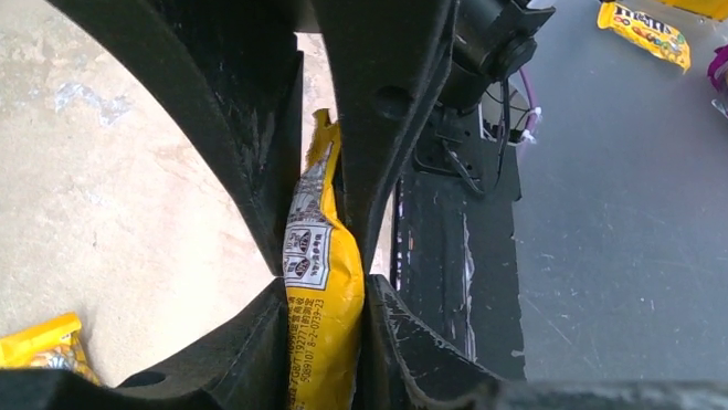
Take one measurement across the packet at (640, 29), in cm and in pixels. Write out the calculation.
True size ~ 14.1 cm
Opposite edges: (601, 9), (690, 55)
Apparent size = sqrt((690 - 601)**2 + (55 - 9)**2) = 100 px
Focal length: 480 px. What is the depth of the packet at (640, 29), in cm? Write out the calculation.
Depth = focal length * true size / apparent size = 480 * 14.1 / 100 = 67.7 cm
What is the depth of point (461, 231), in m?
0.425
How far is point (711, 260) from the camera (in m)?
0.497
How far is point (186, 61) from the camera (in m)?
0.088
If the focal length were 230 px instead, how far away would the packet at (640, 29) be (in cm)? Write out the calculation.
Depth = focal length * true size / apparent size = 230 * 14.1 / 100 = 32.4 cm
